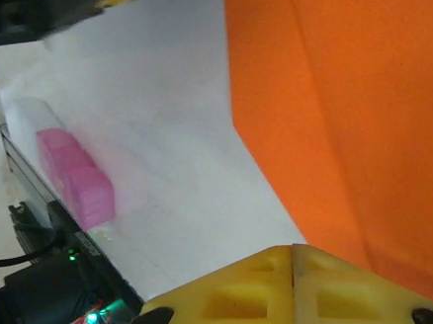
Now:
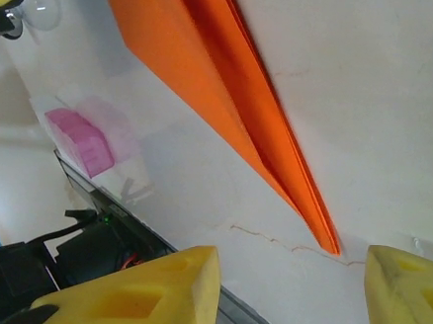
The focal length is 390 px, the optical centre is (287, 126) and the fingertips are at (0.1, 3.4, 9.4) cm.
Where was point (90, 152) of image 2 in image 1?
[93, 205]
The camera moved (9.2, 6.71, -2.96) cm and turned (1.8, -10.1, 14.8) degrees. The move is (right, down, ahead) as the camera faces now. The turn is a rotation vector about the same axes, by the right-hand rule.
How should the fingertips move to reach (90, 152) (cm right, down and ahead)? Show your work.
Same point in image 1: (93, 205)
Lens distortion: small
Without the rotation = (93, 205) rotated by (-1.8, 10.1, -14.8) degrees = (197, 248)
Shift in x = 197 - 90 = 107 px
Pixels from centre = 197 - 287 = -90 px
Depth = (focal length * move right - pixels from centre * move ahead) / shift = (390 * 9.2 - (-90) * (-2.96)) / 107 = (3588 - 266.4) / 107 = 3321.6 / 107 = 31.0 cm
Right of the camera = (x - centre x) * depth / focal length = (90 - 287) * 31.0 / 390 = -15.7 cm
Down from the camera = (y - centre y) * depth / focal length = (152 - 126) * 31.0 / 390 = 2.1 cm
From the fingertips = (right, down, depth) - fingertips = (-15.7, 2.1, 31.0) - (0.1, 3.4, 9.4) = (-15.8, -1.3, 21.6) cm
If I closed now, would that point be between the fingertips? no
